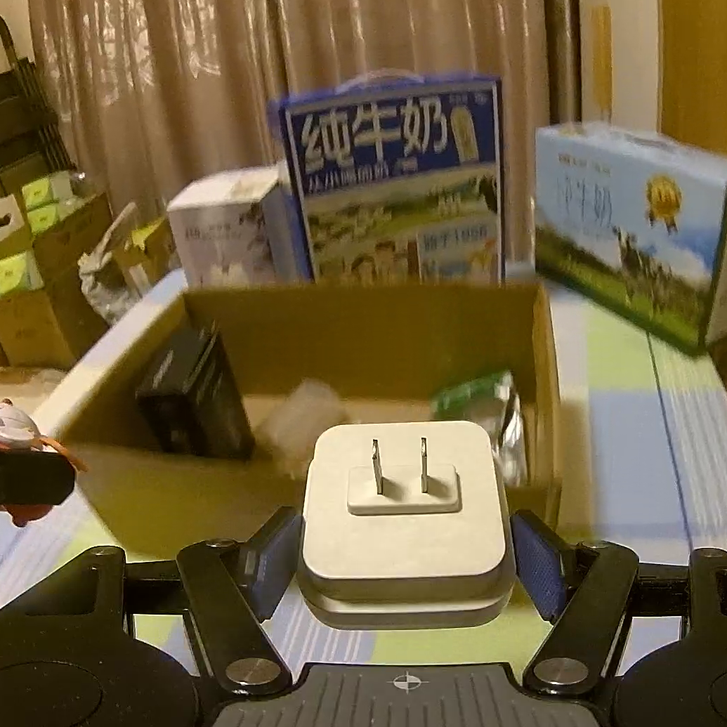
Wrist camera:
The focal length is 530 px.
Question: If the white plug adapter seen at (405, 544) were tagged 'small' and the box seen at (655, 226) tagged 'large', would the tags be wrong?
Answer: no

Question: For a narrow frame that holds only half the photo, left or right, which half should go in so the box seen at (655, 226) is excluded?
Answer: left

